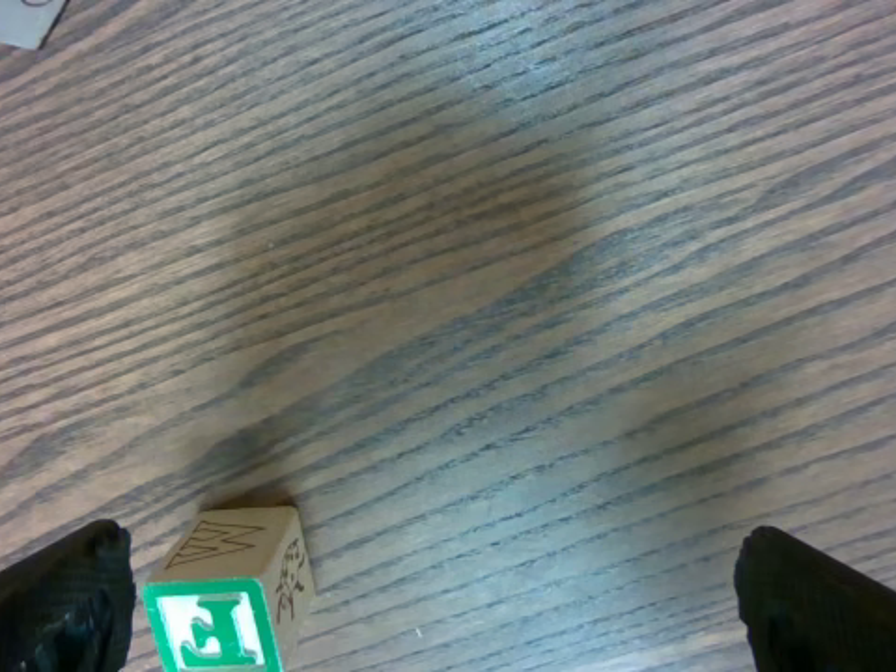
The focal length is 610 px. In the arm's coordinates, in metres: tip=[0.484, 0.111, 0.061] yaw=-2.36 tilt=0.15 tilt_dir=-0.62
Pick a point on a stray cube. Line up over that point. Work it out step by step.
Stray cube: at (226, 594)
Where the gripper would land: (455, 398)
Offset right in the image ≈ -0.053 m
Offset up in the image ≈ -0.038 m
Image right, in the arm's axes = (cos(yaw), sin(yaw)) = (cos(-2.36), sin(-2.36)) = (-0.710, -0.704)
Image up, in the arm's axes = (-sin(yaw), cos(yaw)) = (0.704, -0.710)
Move = offset right × image right + offset up × image up = -0.053 × (-0.710, -0.704) + (-0.038) × (0.704, -0.710) = (0.011, 0.064) m
Goal = tip + move = (0.484, 0.111) + (0.011, 0.064) = (0.495, 0.175) m
Length of the move = √(0.011² + 0.064²) = 0.065 m
Lined up already (within 0.02 m)? 0.065 ≥ 0.02, so no
